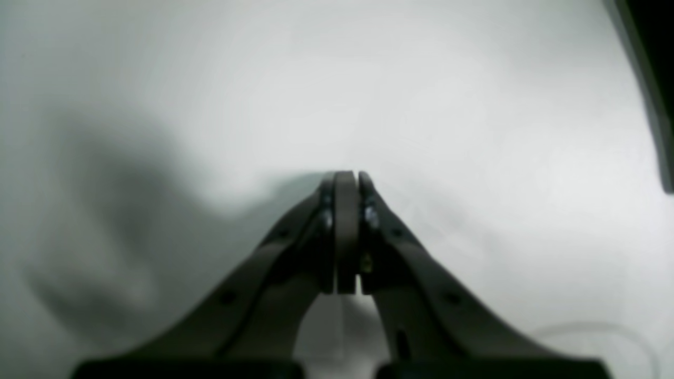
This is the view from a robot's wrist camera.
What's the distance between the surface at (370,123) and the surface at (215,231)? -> 0.095 m.
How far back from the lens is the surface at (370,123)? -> 0.128 m.
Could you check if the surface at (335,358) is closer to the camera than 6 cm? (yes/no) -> No.
